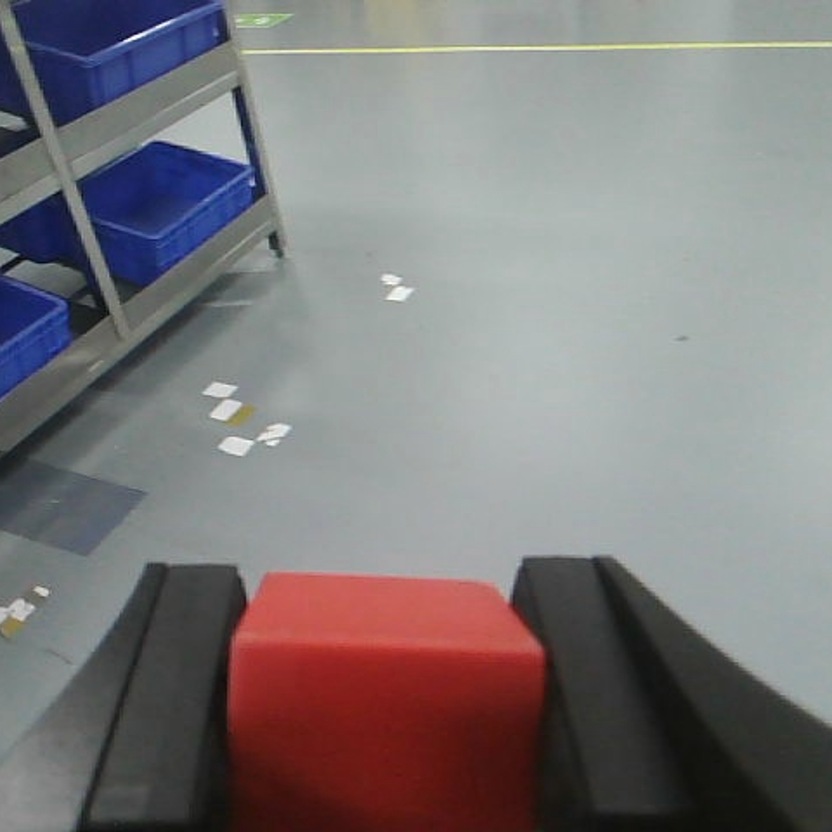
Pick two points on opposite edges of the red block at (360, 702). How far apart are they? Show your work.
Physical size ≈ 3.1 cm
Opposite edges: (229, 702), (541, 702)
Apparent size = 541 - 229 = 312 px
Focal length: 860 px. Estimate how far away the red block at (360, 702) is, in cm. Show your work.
Depth = focal length · physical size / apparent size = 860 · 3.1 / 312 = 8.5 cm
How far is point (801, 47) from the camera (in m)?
3.14
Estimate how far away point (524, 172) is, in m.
2.64
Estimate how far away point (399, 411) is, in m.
1.78
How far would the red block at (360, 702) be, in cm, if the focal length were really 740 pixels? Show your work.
Depth = focal length · physical size / apparent size = 740 · 3.1 / 312 = 7.4 cm
